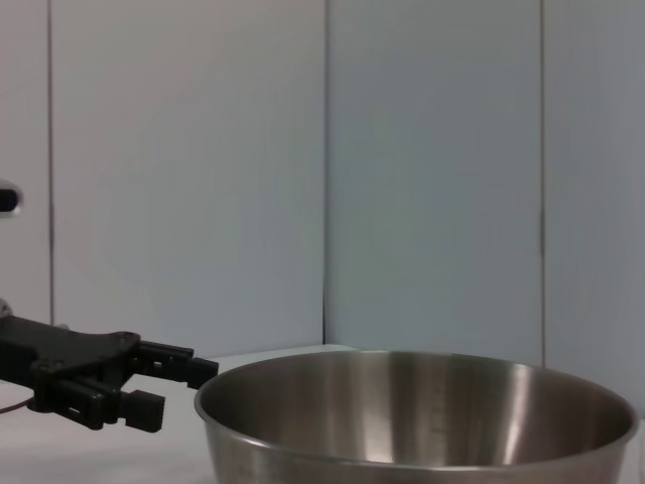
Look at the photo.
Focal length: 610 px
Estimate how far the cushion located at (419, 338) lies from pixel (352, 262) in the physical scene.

Not in frame.

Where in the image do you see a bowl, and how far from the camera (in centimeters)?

(423, 404), 41.2 centimeters

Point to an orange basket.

Not visible.

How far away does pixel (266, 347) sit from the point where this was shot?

Roughly 87.4 centimeters.

